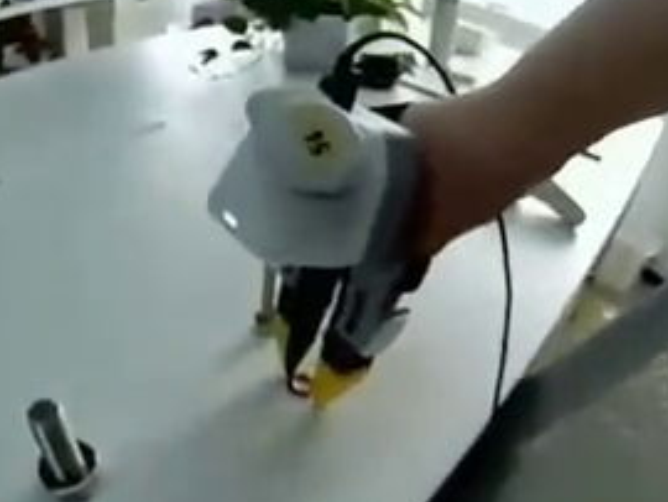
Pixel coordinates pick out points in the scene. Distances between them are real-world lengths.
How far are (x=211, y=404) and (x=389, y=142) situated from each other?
0.652 ft

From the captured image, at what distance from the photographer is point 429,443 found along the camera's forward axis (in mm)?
312

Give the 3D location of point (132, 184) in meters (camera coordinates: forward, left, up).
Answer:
(0.544, 0.215, 0.081)

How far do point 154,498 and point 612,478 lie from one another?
0.306 metres

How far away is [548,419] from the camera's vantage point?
1.123 feet

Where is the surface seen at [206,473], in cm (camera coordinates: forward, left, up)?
(26.8, 7.1, -12.4)

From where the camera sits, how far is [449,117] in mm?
233

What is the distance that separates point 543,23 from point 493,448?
2.467m

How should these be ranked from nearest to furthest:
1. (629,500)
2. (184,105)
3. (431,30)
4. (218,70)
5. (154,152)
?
(629,500), (154,152), (184,105), (218,70), (431,30)

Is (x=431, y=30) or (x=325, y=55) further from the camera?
(x=431, y=30)

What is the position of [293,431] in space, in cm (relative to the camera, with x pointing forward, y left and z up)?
(30.4, 2.4, -10.9)

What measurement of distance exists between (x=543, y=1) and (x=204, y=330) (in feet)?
8.210

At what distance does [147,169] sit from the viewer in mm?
579

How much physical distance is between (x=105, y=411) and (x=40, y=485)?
65mm

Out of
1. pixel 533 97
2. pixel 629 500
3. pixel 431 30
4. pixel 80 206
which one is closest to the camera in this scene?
pixel 533 97

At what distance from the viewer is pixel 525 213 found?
0.622m

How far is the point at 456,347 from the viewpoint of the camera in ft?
1.291

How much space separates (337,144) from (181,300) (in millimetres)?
248

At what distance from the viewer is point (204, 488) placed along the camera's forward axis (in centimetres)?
26.1

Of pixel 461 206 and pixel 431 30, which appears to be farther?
pixel 431 30

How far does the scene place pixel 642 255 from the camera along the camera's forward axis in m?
2.029

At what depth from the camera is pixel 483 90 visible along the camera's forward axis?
0.236m

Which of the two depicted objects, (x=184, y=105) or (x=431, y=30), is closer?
(x=184, y=105)
